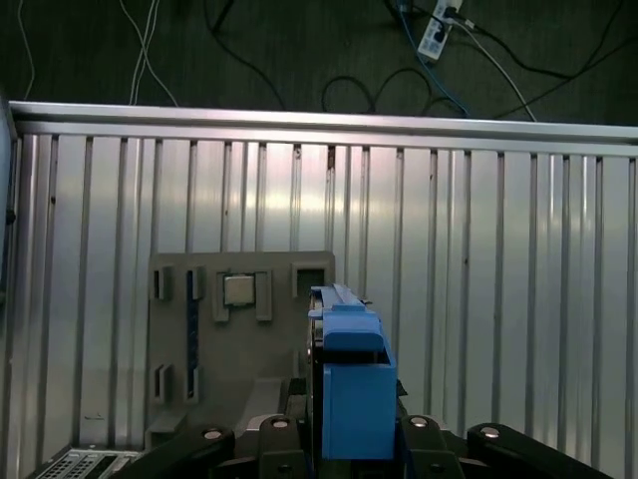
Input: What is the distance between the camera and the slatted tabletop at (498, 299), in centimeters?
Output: About 46.3 centimeters
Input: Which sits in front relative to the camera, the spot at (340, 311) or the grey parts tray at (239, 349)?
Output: The spot at (340, 311)
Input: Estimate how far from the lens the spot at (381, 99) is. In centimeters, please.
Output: About 131.2 centimeters
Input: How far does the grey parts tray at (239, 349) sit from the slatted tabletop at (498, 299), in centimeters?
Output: About 30.5 centimeters
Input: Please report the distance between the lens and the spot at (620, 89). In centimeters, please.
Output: About 134.2 centimeters
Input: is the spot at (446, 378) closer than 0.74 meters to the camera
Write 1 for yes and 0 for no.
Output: 1
